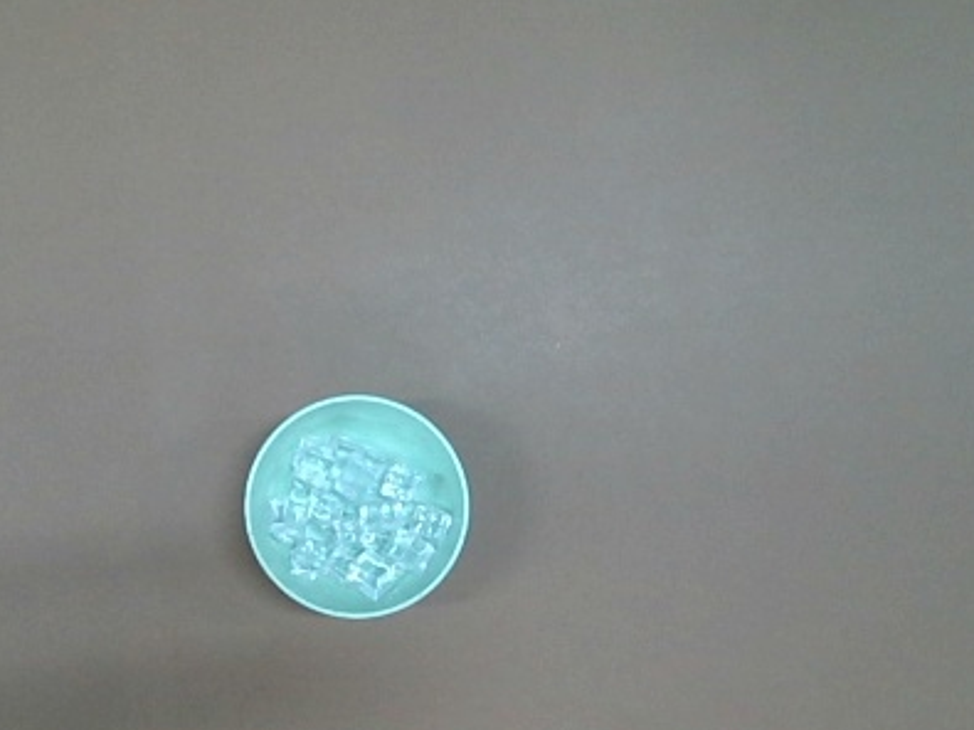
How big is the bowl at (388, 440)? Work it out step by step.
True size ≈ 13.6 cm
Edge pixels: (245, 506), (469, 506)
Apparent size = 469 − 245 = 224 px
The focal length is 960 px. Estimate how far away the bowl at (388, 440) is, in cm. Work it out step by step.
Distance = focal length × true size ÷ apparent size = 960 × 13.6 ÷ 224 = 58.3 cm
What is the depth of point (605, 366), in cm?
61.2
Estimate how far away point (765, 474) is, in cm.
61.8
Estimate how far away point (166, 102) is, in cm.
59.7
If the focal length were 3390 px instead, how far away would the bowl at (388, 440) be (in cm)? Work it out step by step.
Distance = focal length × true size ÷ apparent size = 3390 × 13.6 ÷ 224 = 205.8 cm
